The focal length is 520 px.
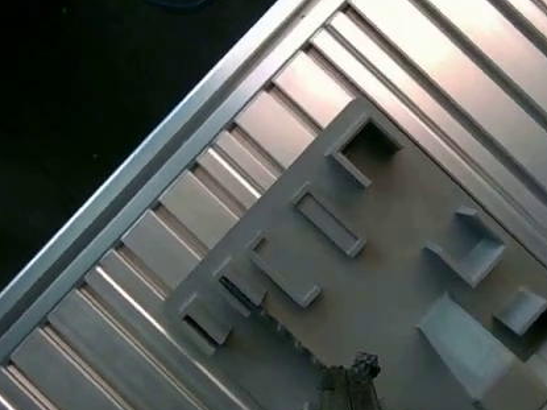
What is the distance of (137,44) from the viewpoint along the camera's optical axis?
118.7 centimetres

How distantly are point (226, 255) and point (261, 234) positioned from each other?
0.104ft

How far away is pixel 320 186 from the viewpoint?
36.8 centimetres

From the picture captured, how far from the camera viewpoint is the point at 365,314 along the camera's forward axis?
371 mm

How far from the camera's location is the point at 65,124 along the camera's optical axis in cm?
120.1

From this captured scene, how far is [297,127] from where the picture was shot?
0.375 m

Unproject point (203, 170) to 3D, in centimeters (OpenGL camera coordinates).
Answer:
(-5.1, 2.5, -38.7)

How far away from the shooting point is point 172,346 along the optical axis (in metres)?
0.389

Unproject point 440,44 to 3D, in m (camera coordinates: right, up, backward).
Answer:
(0.121, 0.116, -0.363)

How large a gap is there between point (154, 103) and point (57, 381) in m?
0.863

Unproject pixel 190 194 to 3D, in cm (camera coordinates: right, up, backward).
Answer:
(-6.0, 0.8, -38.4)

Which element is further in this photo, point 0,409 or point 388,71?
point 0,409

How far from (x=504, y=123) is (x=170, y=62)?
943 millimetres

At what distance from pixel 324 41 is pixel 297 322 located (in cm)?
20.2

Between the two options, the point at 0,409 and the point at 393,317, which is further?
the point at 0,409

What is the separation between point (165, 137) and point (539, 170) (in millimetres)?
272

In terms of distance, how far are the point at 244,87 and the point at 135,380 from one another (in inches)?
8.91

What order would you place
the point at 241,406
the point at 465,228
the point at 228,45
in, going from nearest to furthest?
the point at 465,228 < the point at 241,406 < the point at 228,45

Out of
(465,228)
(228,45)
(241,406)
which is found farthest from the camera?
(228,45)

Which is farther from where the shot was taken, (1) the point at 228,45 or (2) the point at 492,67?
(1) the point at 228,45

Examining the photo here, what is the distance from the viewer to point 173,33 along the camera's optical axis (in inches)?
46.40

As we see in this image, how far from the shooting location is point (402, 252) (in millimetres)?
366

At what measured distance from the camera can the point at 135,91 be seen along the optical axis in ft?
3.884
